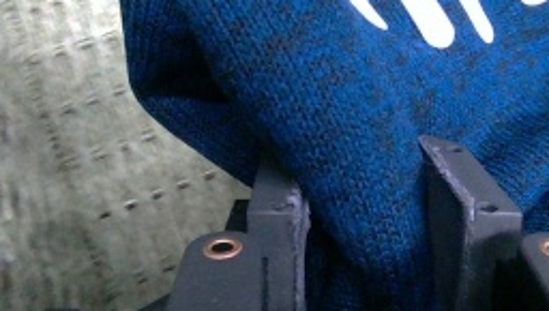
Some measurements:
| the spot at x=215, y=168 depth (from camera) | 197 mm |
| 3D distance between the spot at x=9, y=54 and the spot at x=97, y=104 | 37 mm |
| Euclidean distance the spot at x=104, y=215 to the spot at x=215, y=168 | 46 mm |
| measured distance the spot at x=393, y=176 to the spot at x=172, y=219 | 123 mm |
| the spot at x=97, y=104 depth | 204 mm |
